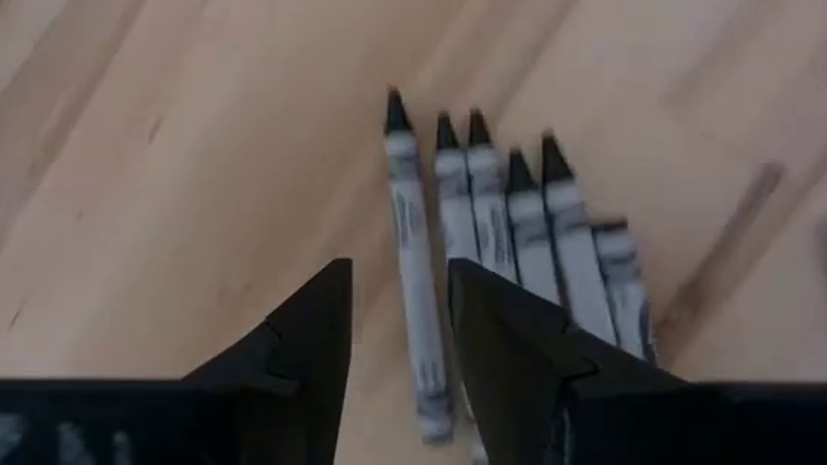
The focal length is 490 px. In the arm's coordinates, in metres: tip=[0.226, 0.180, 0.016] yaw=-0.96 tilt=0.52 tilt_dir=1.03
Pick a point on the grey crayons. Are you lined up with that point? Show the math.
Grey crayons: at (500, 224)
Spot straight below the gripper: (421, 279)
Error right in the picture ~ 0.021 m
Error up in the picture ~ 0.014 m
Picture right, in the arm's axes = (cos(yaw), sin(yaw)) = (cos(-0.96), sin(-0.96)) = (0.574, -0.819)
Picture up, in the arm's axes = (-sin(yaw), cos(yaw)) = (0.819, 0.574)
Move = error right * picture right + error up * picture up = 0.021 * (0.574, -0.819) + 0.014 * (0.819, 0.574) = (0.024, -0.009) m
New position = tip + move = (0.226, 0.180) + (0.024, -0.009) = (0.250, 0.171) m
Distance to move = sqrt(0.024**2 + (-0.009)**2) = 0.026 m
Lined up (within 0.02 m)? 0.026 >= 0.02, so no
